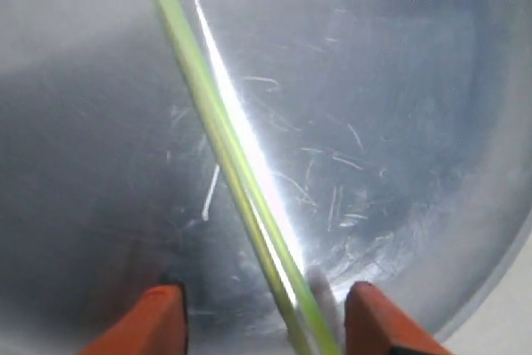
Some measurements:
What's the distance from the claw tips to the thin yellow-green stick @ column 234, row 179?
4.1 centimeters
